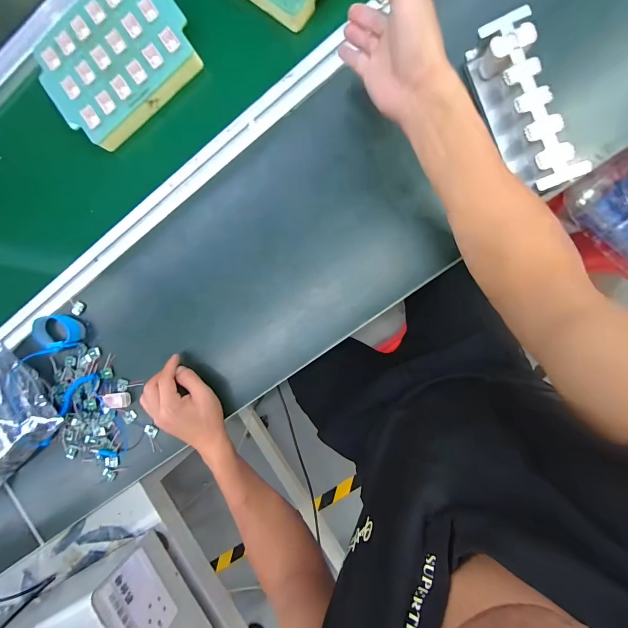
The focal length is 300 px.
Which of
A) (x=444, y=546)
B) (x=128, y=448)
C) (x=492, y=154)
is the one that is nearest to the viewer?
(x=444, y=546)

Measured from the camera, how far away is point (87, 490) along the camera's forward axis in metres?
0.50

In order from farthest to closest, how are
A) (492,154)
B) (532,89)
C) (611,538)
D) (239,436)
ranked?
(239,436)
(532,89)
(492,154)
(611,538)

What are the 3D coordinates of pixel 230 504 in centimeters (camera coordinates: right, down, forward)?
(-11.1, 25.4, 39.6)

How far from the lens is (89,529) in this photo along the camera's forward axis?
0.60 m

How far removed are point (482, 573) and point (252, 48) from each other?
627 mm

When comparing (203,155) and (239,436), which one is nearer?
(203,155)

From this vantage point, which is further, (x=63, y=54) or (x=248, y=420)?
(x=248, y=420)

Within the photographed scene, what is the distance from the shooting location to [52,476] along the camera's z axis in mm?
498

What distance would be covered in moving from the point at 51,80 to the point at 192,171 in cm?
25.9

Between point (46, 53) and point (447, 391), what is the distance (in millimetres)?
768

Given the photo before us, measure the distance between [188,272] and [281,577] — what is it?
17.32 inches

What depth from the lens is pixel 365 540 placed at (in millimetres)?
283

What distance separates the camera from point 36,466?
0.49 meters

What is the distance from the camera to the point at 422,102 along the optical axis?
0.27m

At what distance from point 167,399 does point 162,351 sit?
138mm

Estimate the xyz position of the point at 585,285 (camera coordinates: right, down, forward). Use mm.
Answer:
(243, -26, 266)

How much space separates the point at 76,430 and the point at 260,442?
26.87 inches

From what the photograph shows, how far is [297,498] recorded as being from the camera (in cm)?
105.7

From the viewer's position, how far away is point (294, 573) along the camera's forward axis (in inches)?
14.50

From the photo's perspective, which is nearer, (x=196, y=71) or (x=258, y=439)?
(x=196, y=71)

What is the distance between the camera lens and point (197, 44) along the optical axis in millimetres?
425

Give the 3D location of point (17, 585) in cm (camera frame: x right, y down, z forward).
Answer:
(-61.2, 56.0, 61.2)
